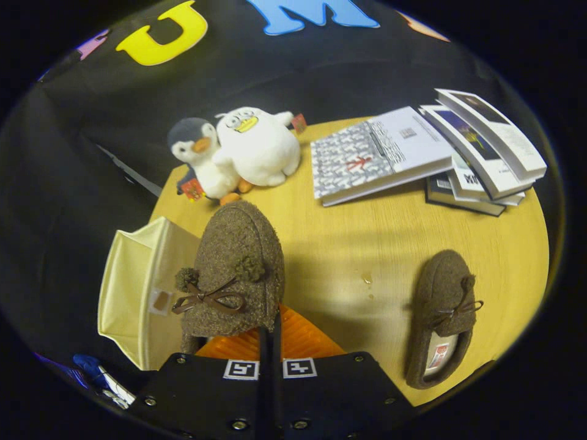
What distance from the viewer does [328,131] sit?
0.47 metres

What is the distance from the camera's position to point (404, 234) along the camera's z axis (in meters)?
0.29

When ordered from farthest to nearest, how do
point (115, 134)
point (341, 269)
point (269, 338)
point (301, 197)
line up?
1. point (115, 134)
2. point (301, 197)
3. point (341, 269)
4. point (269, 338)

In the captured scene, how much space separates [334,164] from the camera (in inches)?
13.66

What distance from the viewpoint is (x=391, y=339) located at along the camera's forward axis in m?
0.22

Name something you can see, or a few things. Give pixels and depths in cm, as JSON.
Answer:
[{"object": "grey-and-white penguin", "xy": [194, 156], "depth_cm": 33.0}, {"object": "held shoe", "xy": [234, 275], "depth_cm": 11.6}, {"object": "wooden worktop", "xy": [362, 244], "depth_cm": 30.6}]

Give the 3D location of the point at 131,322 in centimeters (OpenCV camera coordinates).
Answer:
(-31.2, 23.3, 24.5)

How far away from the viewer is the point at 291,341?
0.09 metres

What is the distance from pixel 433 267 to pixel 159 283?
0.35m

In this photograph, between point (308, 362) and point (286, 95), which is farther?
point (286, 95)

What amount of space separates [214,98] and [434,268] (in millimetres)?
717

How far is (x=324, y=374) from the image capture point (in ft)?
0.18

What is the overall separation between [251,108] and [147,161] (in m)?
0.67

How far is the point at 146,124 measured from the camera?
1.734 feet

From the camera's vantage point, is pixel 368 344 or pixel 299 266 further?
pixel 299 266

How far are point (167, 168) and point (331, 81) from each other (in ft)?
2.53

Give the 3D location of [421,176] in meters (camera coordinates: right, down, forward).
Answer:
(0.204, -0.079, 0.265)

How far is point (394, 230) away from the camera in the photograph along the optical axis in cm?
29.7
